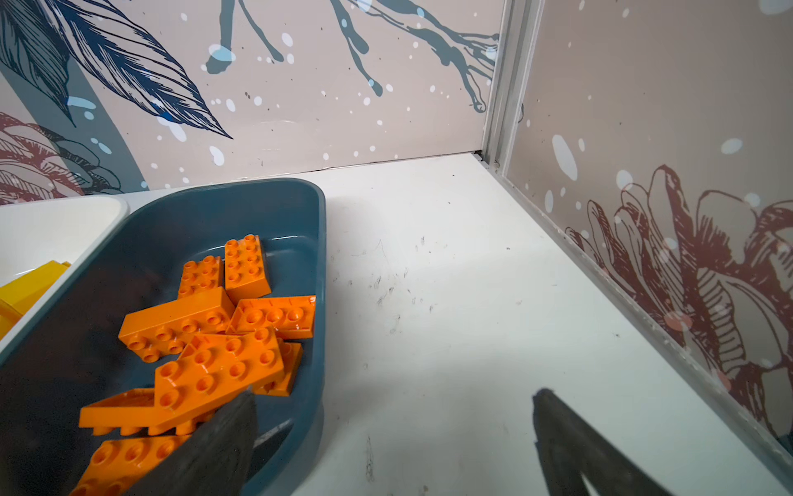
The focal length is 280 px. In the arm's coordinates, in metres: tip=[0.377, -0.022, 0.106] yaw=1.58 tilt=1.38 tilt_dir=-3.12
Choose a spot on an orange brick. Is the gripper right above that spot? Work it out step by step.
Orange brick: pixel (155, 327)
Going straight down, the gripper lands at: (399, 488)
Offset right in the picture ≈ -0.168 m
Offset up in the picture ≈ 0.073 m
Picture right, in the arm's axes = (cos(yaw), sin(yaw)) = (cos(1.58), sin(1.58)) = (-0.009, 1.000)
Picture up, in the arm's axes = (-sin(yaw), cos(yaw)) = (-1.000, -0.009)
Move = offset right × picture right + offset up × picture up = -0.168 × (-0.009, 1.000) + 0.073 × (-1.000, -0.009) = (-0.071, -0.169) m
New position = tip + move = (0.377, -0.022) + (-0.071, -0.169) = (0.306, -0.191) m
Distance to move = √((-0.071)² + (-0.169)²) = 0.183 m
Lined up (within 0.02 m)? 0.183 ≥ 0.02, so no
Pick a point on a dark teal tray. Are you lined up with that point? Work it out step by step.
Dark teal tray: pixel (67, 364)
Going straight down, the gripper lands at: (399, 488)
Offset right in the picture ≈ -0.198 m
Offset up in the picture ≈ 0.044 m
Picture right, in the arm's axes = (cos(yaw), sin(yaw)) = (cos(1.58), sin(1.58)) = (-0.009, 1.000)
Picture up, in the arm's axes = (-sin(yaw), cos(yaw)) = (-1.000, -0.009)
Move = offset right × picture right + offset up × picture up = -0.198 × (-0.009, 1.000) + 0.044 × (-1.000, -0.009) = (-0.042, -0.198) m
New position = tip + move = (0.377, -0.022) + (-0.042, -0.198) = (0.335, -0.220) m
Distance to move = √((-0.042)² + (-0.198)²) = 0.202 m
Lined up (within 0.02 m)? 0.202 ≥ 0.02, so no
